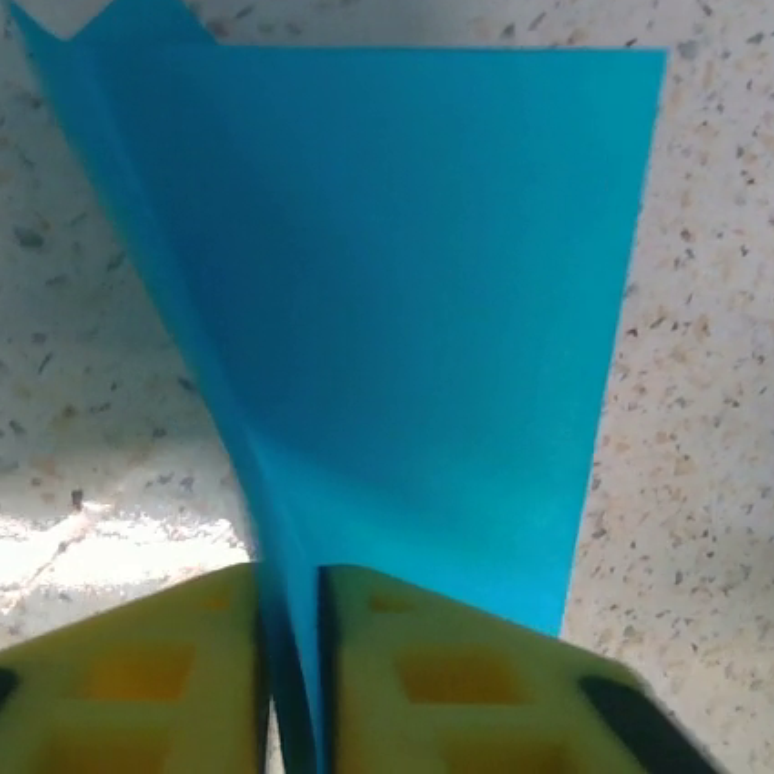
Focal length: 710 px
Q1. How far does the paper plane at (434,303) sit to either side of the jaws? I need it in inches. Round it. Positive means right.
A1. 1

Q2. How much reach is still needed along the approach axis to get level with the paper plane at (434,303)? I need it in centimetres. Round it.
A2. 4

